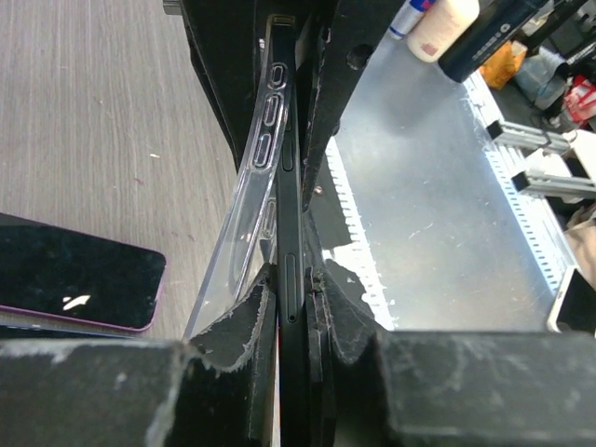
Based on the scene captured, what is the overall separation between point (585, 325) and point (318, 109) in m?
0.64

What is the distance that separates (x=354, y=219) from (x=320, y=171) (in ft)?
0.23

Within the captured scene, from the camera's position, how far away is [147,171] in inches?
15.43

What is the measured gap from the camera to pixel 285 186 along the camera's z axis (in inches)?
4.80

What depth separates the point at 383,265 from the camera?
0.47m

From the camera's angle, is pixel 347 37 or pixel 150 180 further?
pixel 150 180

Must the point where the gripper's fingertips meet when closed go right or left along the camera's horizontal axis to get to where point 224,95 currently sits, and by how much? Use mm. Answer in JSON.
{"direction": "left", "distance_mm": 25}

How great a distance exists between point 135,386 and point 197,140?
16.86 inches

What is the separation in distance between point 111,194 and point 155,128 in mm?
91

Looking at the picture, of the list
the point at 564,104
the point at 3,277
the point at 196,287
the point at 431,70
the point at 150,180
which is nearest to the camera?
the point at 3,277

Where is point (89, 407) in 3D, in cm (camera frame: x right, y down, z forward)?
(-1.6, 1.4, 3.1)

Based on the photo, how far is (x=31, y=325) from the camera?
29.1 cm

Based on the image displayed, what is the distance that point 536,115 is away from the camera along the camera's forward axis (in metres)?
2.74

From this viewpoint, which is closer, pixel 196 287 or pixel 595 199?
pixel 196 287

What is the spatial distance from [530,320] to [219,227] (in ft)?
1.47

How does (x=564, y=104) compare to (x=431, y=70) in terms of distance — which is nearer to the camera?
(x=431, y=70)

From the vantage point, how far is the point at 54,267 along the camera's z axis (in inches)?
12.16

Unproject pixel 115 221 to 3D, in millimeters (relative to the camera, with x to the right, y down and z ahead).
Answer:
(-160, -2, 355)

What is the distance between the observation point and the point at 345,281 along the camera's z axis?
436mm

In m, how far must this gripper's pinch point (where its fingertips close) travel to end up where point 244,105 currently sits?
0.06

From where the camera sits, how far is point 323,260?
43.5 cm

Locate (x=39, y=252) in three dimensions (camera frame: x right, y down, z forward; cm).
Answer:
(-19.7, 2.2, 30.9)

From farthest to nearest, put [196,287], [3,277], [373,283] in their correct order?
1. [373,283]
2. [196,287]
3. [3,277]

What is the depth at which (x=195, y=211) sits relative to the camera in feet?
1.30

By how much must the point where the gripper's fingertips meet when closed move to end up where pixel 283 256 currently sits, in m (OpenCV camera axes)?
(-0.004, -0.009, -0.035)

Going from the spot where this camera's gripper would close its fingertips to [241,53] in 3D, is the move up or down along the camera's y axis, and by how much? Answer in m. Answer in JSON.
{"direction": "up", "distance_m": 0.071}

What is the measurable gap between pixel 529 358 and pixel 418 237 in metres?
0.51
